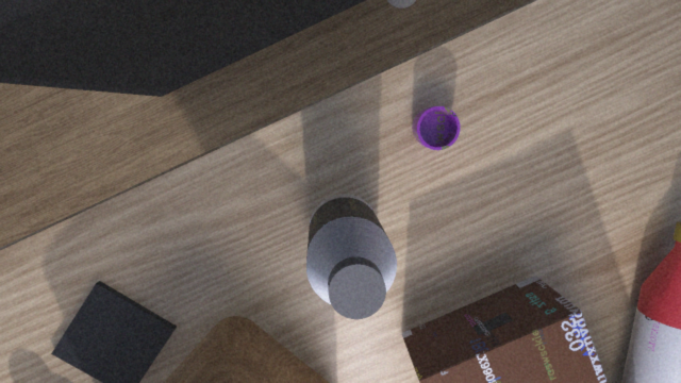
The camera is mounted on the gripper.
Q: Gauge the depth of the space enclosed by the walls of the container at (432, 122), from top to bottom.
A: 2 cm
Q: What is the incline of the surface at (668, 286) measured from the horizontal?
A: 70 degrees
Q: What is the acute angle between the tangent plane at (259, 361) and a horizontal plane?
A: 90 degrees
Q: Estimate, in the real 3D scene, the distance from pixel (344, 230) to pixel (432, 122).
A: 13 cm
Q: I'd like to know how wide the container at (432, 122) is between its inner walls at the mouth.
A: 3 cm
